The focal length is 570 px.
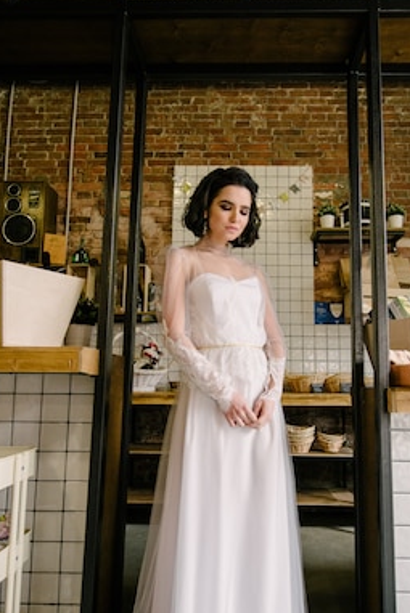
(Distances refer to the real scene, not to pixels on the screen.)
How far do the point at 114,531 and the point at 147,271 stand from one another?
117 inches

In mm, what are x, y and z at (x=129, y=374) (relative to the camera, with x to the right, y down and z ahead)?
(-315, 288, 2418)

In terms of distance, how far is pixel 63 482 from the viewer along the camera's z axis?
83.2 inches

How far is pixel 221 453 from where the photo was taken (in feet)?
6.00

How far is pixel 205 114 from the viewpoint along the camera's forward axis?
17.3 ft

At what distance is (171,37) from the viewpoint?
2.37 metres

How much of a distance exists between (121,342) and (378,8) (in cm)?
173

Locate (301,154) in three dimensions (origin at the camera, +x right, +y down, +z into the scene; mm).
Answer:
(881, -1380, 5161)

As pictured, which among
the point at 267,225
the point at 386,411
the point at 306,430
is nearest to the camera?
the point at 386,411

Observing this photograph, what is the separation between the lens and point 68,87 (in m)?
5.32

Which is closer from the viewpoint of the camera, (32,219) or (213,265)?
(213,265)

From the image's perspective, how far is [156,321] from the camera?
16.3 feet

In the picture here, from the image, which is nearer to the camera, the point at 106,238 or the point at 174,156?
the point at 106,238

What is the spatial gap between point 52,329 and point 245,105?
12.6 feet

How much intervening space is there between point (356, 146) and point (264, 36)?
60 cm

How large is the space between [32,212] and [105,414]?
3312 mm

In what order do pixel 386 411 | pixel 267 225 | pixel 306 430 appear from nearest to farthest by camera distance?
pixel 386 411 → pixel 306 430 → pixel 267 225

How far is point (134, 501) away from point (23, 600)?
219 centimetres

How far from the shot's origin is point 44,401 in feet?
7.12

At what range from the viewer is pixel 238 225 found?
2.12 metres

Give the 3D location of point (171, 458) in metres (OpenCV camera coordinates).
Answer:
(-0.11, 0.51, 1.92)

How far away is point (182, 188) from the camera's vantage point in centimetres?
512

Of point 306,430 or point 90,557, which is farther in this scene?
point 306,430
